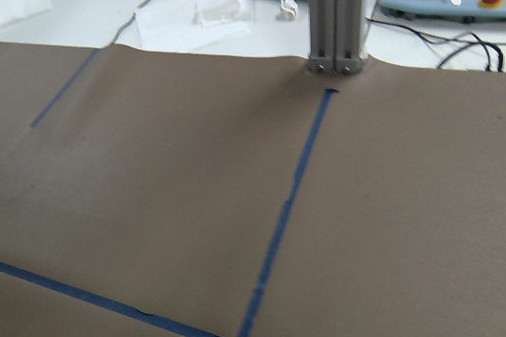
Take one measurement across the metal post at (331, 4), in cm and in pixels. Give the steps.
True size ~ 6.0 cm
Edges: (309, 4), (363, 4)
Apparent size = 363 - 309 = 54 px
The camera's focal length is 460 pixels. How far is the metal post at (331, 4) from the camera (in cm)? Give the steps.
Depth = focal length * true size / apparent size = 460 * 6.0 / 54 = 51.1 cm
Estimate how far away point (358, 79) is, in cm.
58.0
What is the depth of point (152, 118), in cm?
62.4
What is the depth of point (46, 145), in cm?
63.6
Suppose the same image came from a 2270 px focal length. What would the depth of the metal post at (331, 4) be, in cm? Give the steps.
Depth = focal length * true size / apparent size = 2270 * 6.0 / 54 = 252.2 cm
